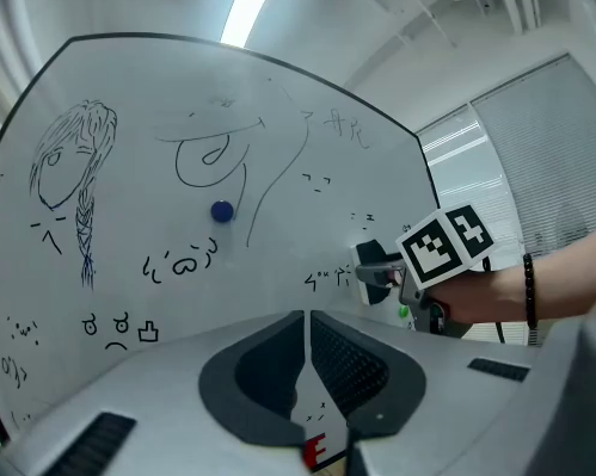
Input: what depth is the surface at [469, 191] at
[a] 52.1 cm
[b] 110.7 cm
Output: [b] 110.7 cm
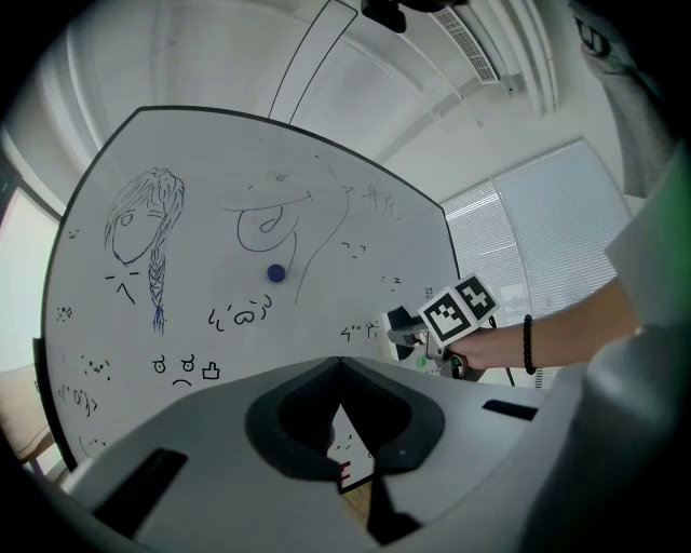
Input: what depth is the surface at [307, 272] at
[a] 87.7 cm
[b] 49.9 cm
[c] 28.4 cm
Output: [c] 28.4 cm
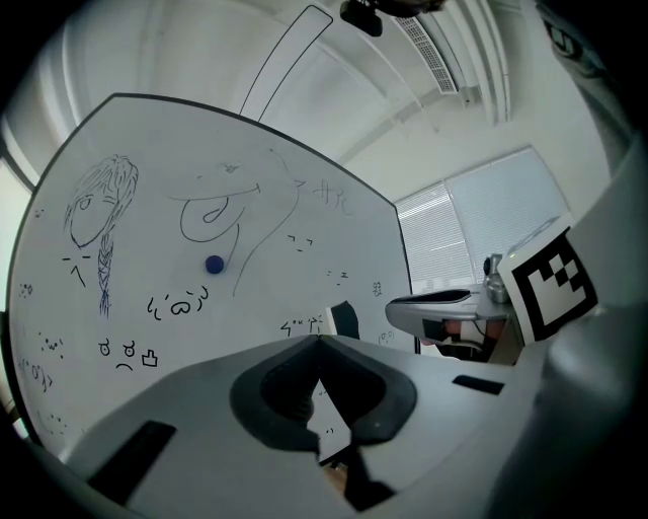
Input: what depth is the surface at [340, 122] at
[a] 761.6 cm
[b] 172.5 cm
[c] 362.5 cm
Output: [b] 172.5 cm
